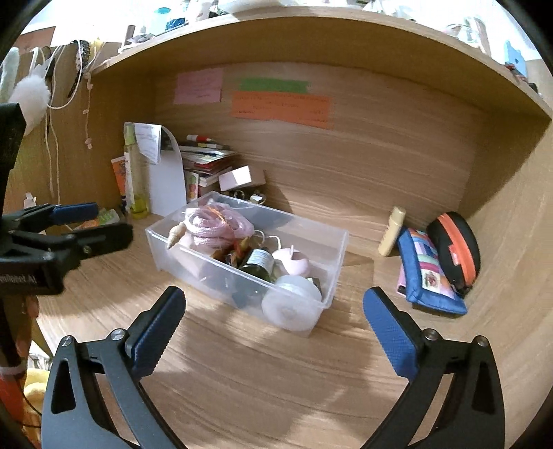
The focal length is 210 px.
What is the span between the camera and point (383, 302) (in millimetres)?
88

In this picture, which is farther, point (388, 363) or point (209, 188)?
point (209, 188)

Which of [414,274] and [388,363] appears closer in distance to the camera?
[388,363]

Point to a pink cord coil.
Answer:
(214, 221)

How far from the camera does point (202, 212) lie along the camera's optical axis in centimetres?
27.2

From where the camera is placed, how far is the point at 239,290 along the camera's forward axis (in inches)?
9.31

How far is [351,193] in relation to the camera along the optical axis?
1.329 feet

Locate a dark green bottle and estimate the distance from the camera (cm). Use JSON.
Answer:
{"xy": [258, 260], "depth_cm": 24.4}

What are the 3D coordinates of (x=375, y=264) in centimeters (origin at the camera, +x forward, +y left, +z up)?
(36.5, -19.1, -6.5)

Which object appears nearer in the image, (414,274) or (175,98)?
(414,274)

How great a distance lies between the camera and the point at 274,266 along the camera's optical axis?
0.284 meters

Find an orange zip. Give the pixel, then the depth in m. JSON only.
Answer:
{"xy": [456, 241], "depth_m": 0.235}

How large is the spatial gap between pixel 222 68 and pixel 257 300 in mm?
460

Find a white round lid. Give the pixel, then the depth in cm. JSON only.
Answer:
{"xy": [290, 304], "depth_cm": 21.4}

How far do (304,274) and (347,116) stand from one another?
0.947 ft

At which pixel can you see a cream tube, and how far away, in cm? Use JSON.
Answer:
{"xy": [390, 231], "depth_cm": 35.8}

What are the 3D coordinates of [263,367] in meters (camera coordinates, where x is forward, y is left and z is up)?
(0.196, 0.011, -0.149)

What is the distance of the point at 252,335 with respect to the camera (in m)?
0.232

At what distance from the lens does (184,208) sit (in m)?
0.324

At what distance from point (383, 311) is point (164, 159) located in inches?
16.84

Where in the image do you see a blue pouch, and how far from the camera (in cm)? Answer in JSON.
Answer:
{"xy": [428, 272], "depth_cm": 25.2}

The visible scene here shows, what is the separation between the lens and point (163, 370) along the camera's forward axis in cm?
17.1

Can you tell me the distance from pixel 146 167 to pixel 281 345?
44.1 cm
